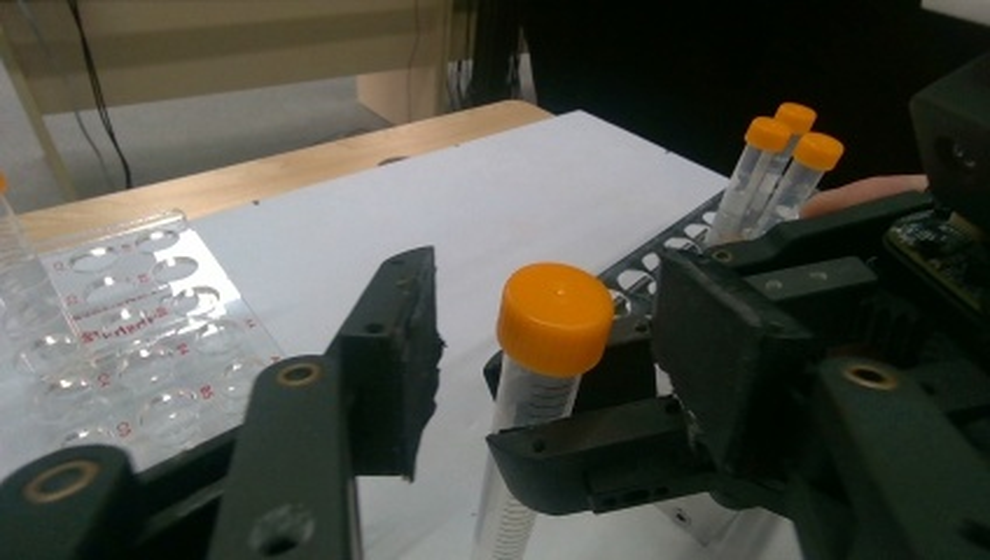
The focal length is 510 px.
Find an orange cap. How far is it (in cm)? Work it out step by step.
Position in the image: (554, 313)
Opposite edges: (546, 375), (564, 264)
Size in the image = √((564 − 546)² + (375 − 264)²) = 112 px
Real size ≈ 2.2 cm
Distance = focal length × real size ÷ size in the image = 510 × 2.2 ÷ 112 = 10.0 cm
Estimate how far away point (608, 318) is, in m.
0.095
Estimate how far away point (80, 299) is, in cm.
19.6
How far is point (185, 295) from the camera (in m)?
0.204
